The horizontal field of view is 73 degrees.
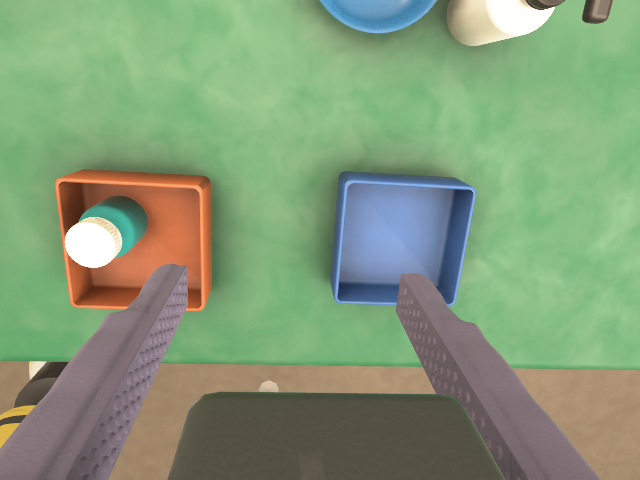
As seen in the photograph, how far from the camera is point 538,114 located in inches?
13.52

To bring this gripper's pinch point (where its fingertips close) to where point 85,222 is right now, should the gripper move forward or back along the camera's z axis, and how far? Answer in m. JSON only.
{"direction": "forward", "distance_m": 0.111}

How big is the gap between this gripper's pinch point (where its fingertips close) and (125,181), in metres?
0.192

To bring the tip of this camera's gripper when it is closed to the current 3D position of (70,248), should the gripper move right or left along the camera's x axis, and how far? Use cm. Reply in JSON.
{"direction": "left", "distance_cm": 15.4}

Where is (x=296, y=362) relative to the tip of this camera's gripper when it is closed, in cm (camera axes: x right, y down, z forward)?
(-1.2, 9.5, 23.5)

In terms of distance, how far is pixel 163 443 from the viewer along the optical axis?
137.6cm

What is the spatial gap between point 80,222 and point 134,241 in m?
0.041

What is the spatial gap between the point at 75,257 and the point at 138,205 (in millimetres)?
65

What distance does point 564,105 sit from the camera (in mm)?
343

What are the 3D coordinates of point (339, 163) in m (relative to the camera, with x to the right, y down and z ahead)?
(0.016, -0.061, 0.344)

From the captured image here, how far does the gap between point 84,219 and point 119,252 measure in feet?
0.108

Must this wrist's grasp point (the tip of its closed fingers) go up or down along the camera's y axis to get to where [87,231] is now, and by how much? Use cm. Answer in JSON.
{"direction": "up", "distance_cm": 2.4}

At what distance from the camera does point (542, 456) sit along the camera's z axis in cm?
8.3

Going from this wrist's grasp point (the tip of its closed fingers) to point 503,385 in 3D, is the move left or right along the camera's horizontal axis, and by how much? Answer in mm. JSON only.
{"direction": "right", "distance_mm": 54}

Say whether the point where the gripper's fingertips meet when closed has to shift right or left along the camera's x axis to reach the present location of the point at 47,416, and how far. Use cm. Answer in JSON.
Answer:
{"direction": "left", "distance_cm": 4.4}

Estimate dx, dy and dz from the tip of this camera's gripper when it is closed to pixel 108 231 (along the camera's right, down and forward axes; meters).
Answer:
(-0.129, -0.025, 0.115)

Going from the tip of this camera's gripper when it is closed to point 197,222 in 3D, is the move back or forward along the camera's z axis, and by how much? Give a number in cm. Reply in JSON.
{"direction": "forward", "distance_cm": 18.0}

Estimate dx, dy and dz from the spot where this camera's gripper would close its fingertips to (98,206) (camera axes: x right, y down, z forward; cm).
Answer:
(-14.6, -4.2, 13.5)

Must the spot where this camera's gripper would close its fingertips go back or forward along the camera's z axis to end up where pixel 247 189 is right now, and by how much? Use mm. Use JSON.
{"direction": "forward", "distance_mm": 178}

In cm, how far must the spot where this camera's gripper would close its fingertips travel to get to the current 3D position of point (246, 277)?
21.0
